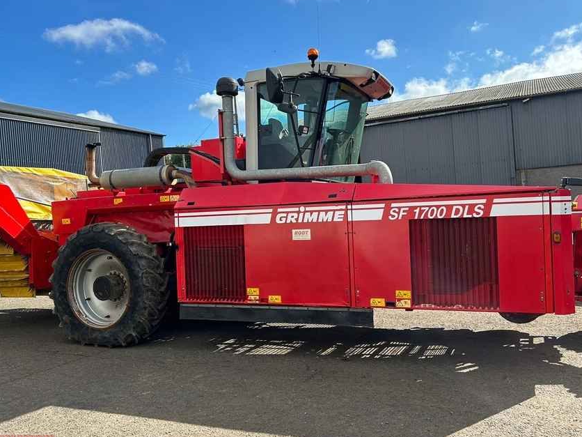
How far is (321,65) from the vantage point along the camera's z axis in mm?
5288

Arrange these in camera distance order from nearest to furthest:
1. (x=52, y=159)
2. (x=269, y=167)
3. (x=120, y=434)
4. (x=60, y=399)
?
(x=120, y=434)
(x=60, y=399)
(x=269, y=167)
(x=52, y=159)

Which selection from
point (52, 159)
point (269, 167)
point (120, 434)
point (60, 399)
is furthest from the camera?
point (52, 159)

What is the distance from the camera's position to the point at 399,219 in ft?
14.2

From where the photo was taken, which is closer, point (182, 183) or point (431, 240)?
point (431, 240)

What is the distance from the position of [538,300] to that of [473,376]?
814 millimetres

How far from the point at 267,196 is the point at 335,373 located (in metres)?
1.77

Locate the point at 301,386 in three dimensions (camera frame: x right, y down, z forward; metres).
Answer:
(0.08, 1.34, 3.95)

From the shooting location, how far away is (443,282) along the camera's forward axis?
4240mm

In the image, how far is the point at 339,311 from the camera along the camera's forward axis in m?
4.52

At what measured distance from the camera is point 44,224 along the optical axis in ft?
24.2

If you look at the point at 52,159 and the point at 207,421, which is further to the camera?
the point at 52,159

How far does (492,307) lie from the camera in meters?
4.08

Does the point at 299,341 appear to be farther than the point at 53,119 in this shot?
No

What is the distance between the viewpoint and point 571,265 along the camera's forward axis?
388 centimetres

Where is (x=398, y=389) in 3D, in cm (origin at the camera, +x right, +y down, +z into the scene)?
(83, 132, 377)

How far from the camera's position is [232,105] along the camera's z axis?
18.4ft

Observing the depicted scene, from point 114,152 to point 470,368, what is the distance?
20.5 meters

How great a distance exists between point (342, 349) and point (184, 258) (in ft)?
6.19

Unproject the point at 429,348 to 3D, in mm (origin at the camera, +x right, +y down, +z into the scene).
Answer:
(1402, 1306, 4949)

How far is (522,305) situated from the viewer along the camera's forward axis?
398cm

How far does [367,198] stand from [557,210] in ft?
5.07

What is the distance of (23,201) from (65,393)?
578 centimetres
